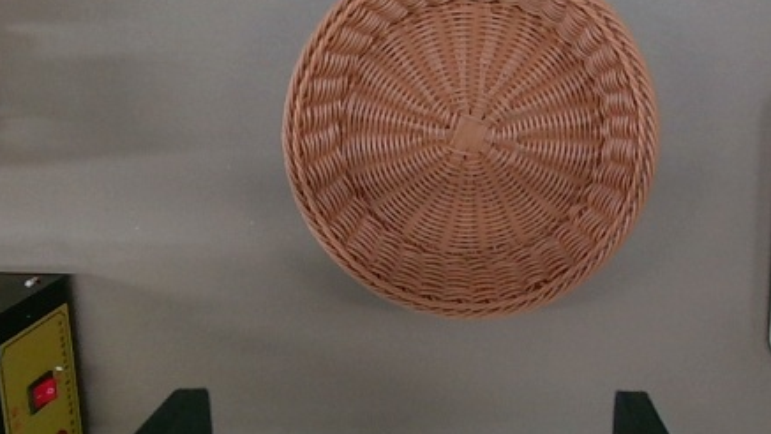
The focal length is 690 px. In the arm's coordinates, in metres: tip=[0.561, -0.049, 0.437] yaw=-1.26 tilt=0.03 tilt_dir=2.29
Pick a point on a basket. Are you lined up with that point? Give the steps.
Basket: at (470, 131)
Where the gripper would land: (464, 154)
Gap right in the image ≈ 0.004 m
Gap up in the image ≈ 0.020 m
Image right, in the arm's axes = (cos(yaw), sin(yaw)) = (cos(-1.26), sin(-1.26)) = (0.306, -0.952)
Image up, in the arm's axes = (-sin(yaw), cos(yaw)) = (0.952, 0.306)
Move = gap right × image right + gap up × image up = 0.004 × (0.306, -0.952) + 0.020 × (0.952, 0.306) = (0.020, 0.002) m
Goal = tip + move = (0.561, -0.049) + (0.020, 0.002) = (0.581, -0.047) m
Distance to move = √(0.020² + 0.002²) = 0.02010 m
Lined up (within 0.02 m)? 0.02010 ≥ 0.02, so no
